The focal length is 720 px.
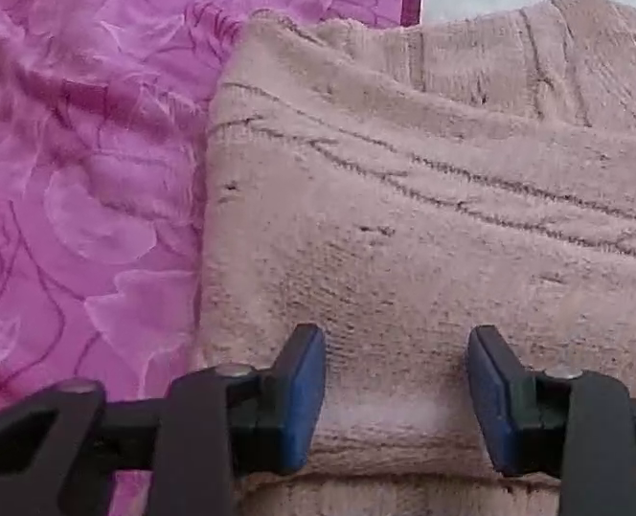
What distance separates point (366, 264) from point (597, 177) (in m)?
0.093

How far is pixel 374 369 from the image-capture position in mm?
168

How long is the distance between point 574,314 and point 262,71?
0.138 meters

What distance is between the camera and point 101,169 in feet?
0.766

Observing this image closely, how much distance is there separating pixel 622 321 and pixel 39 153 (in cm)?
19.8

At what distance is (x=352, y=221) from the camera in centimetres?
19.1

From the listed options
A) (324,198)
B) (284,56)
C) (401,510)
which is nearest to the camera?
(401,510)

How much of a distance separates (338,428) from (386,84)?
0.452 ft

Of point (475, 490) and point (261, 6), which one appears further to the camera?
point (261, 6)

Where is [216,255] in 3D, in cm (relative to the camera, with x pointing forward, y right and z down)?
(18.6, -2.7, -0.1)

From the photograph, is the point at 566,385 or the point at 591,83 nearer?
the point at 566,385

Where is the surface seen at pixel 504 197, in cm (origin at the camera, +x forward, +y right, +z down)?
(21.3, 5.7, -1.8)

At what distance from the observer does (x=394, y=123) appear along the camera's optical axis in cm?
24.3

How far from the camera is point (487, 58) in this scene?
27.2 centimetres

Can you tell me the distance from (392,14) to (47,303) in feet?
0.658

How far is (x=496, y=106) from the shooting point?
0.847 feet

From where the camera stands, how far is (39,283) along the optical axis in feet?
0.663

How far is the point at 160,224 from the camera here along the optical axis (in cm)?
22.1

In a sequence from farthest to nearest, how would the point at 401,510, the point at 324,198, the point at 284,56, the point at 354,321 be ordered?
the point at 284,56
the point at 324,198
the point at 354,321
the point at 401,510

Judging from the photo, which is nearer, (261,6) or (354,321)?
(354,321)

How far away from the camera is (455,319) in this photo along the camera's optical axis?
0.574 ft

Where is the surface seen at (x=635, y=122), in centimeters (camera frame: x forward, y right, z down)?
(25.4, 12.3, -5.1)

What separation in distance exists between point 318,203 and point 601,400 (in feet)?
0.380
